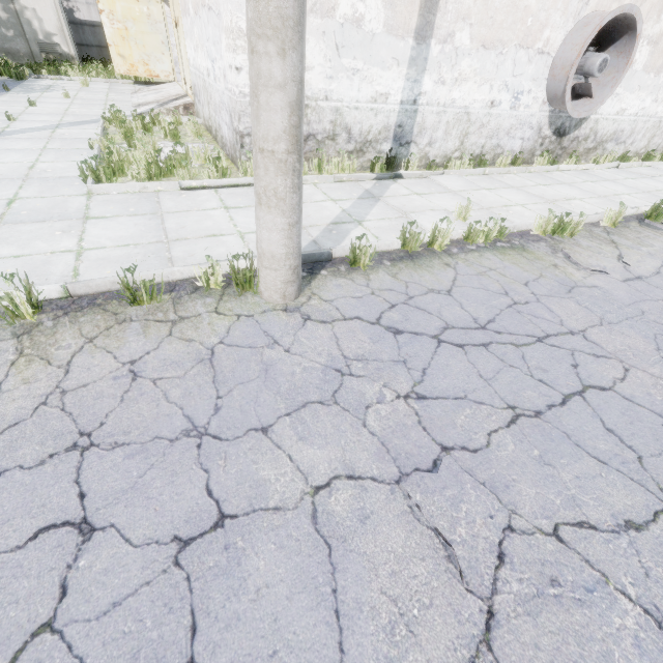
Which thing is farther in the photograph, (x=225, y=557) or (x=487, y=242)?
(x=487, y=242)

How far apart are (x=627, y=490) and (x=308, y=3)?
7966mm

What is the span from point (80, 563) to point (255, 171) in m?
2.98

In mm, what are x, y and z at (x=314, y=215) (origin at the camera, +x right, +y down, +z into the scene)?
(-293, -1980, 5684)

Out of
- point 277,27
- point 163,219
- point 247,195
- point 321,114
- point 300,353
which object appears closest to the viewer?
point 277,27

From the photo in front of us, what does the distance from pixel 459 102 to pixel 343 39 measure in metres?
3.36

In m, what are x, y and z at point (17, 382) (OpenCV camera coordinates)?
(-2.48, 0.40, 2.61)

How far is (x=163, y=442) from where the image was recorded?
2.35m

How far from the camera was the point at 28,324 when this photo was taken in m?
3.11

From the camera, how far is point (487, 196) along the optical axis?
24.3 feet

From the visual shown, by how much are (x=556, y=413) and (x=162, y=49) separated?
19.1 meters

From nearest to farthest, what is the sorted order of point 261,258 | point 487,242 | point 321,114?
point 261,258 < point 487,242 < point 321,114

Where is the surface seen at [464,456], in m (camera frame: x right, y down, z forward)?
(1.00, 0.93, 2.48)

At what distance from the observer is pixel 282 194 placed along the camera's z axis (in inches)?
116

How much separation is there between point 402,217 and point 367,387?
13.6 feet

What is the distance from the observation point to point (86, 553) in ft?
5.98

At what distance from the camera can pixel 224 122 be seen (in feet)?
24.6

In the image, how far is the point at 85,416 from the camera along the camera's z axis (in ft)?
8.02

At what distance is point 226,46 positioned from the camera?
598 centimetres

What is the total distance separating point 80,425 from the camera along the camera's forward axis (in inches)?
94.1

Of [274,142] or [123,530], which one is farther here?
[274,142]

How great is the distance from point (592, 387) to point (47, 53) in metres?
27.0

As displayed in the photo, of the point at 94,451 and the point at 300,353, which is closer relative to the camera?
the point at 94,451
